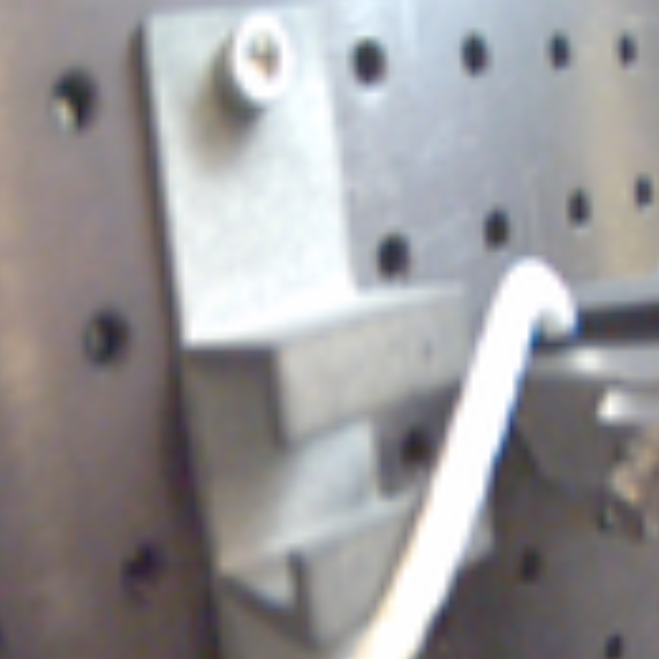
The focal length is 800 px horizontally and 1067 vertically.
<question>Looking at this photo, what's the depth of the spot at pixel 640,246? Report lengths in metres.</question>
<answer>0.166m.</answer>
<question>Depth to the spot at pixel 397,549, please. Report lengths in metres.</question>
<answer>0.092m.</answer>
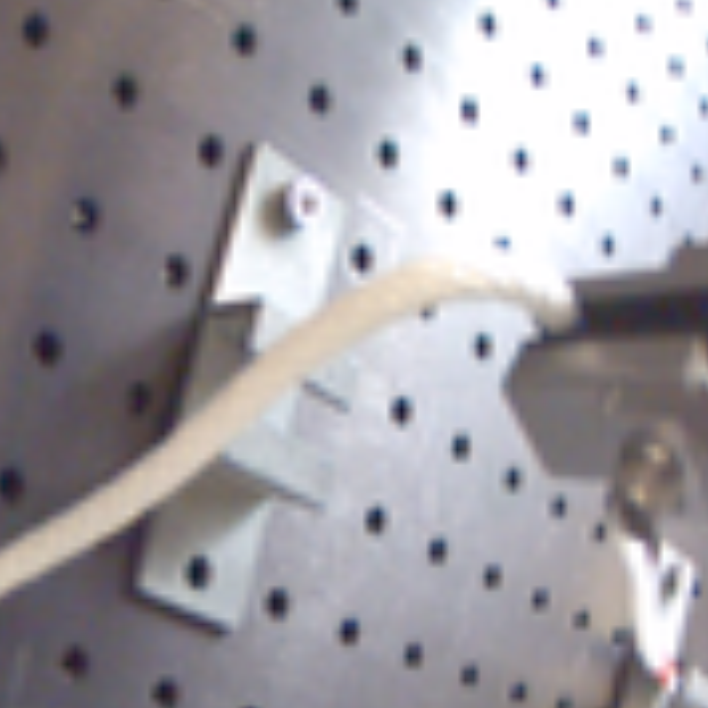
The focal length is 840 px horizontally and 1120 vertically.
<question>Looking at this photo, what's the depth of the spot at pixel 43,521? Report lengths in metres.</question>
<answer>0.175m.</answer>
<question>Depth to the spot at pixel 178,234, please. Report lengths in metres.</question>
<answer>0.195m.</answer>
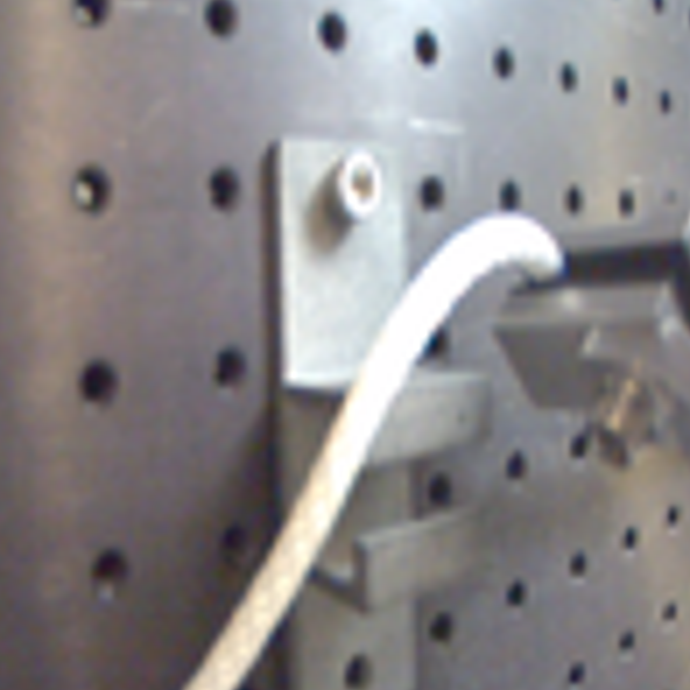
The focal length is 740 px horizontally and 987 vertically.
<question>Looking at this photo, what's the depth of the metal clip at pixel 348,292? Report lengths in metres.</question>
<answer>0.141m.</answer>
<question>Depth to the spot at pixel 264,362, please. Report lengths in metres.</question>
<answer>0.135m.</answer>
